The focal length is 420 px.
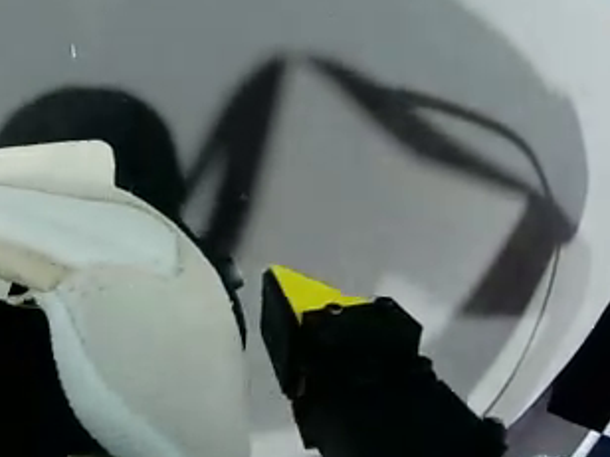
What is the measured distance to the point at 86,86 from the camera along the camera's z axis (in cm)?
12.9

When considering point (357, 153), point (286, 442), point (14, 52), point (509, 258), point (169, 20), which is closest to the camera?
point (14, 52)

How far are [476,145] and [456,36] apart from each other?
0.07 metres

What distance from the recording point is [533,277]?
33.6 centimetres

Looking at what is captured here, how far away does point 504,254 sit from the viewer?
0.29 m

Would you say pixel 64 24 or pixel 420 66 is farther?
pixel 420 66

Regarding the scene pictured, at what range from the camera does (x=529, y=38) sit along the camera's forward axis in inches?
10.93

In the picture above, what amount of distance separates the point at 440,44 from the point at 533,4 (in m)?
0.15

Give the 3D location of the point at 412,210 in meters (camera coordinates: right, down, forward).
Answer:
(0.060, -0.007, 0.228)

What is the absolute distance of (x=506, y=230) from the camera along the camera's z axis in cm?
29.0

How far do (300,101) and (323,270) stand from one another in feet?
0.26

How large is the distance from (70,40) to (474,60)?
231 mm

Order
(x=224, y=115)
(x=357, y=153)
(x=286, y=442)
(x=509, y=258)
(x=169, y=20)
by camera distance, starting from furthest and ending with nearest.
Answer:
(x=509, y=258), (x=286, y=442), (x=357, y=153), (x=224, y=115), (x=169, y=20)

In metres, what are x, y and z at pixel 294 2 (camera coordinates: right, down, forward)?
(-0.001, -0.098, 0.166)

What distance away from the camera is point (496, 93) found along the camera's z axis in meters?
0.26

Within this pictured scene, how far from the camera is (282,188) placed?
0.594ft

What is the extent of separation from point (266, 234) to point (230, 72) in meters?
0.07

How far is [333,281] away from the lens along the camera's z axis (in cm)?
20.8

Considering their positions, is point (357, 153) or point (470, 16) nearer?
point (357, 153)

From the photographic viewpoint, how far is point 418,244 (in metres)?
0.24

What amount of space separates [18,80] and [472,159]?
24.7cm

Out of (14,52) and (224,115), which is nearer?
(14,52)

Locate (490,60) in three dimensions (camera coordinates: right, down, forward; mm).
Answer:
(131, -100, 249)
